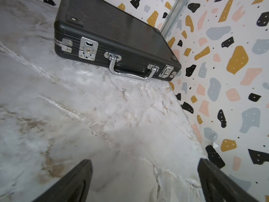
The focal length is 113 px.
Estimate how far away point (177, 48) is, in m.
0.429
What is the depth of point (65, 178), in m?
0.068
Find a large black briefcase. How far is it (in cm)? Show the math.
Pixel: (115, 36)
Opposite edges: (55, 19), (177, 59)
Apparent size = √((177 - 55)² + (59 - 19)²) = 128 px
Physical size ≈ 28.2 cm
Depth = focal length × physical size / apparent size = 113 × 28.2 / 128 = 24.9 cm
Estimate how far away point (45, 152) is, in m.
0.130
